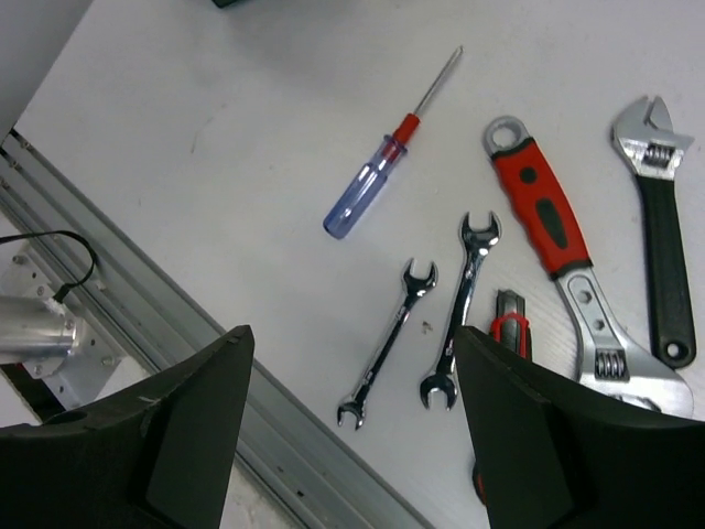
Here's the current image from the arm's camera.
What is the distance between the camera and the spot at [283, 299], in m? Format: JSON Answer: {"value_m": 0.38}
Tell me the distance from the viewpoint to the spot at [117, 164]. In m, please. Format: JSON Answer: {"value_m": 0.47}
Tell me the distance between the blue screwdriver at [381, 182] and the spot at [3, 414]. In m, please. Format: JSON Answer: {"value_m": 0.47}
From where this photo was taken, how far away is the red adjustable wrench at [556, 236], in m? Format: JSON Answer: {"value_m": 0.31}
For this photo, is the spot at [381, 112] or the spot at [642, 198] closer to the camera? Format: JSON Answer: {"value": "spot at [642, 198]"}
closest to cam between the spot at [3, 414] and the spot at [389, 348]? Format: JSON Answer: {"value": "spot at [389, 348]"}
ok so the spot at [258, 66] and the blue screwdriver at [381, 182], which one is further away from the camera in this shot
Format: JSON Answer: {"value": "spot at [258, 66]"}
